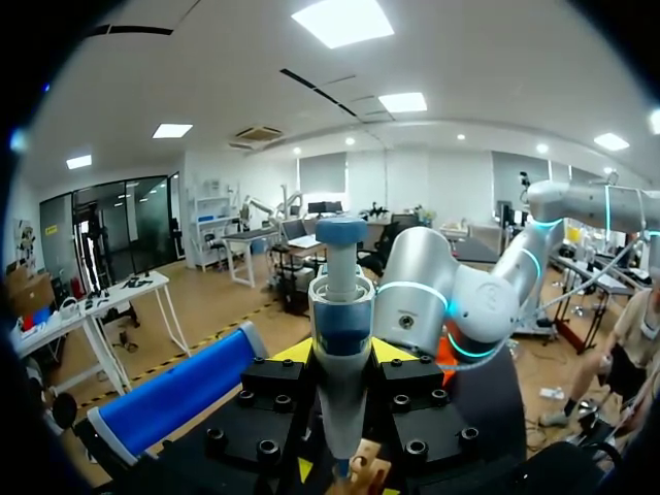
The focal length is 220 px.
depth diff pixel (399,98) - pixel (286,349): 1.6 ft
farther of pixel (383,327) and pixel (446,384): Pixel (446,384)
pixel (287,132) depth: 12.2 ft
sensor-to-pixel (257,184) distance: 17.1 ft
distance from pixel (383,327) to pixel (333,179): 19.3 ft
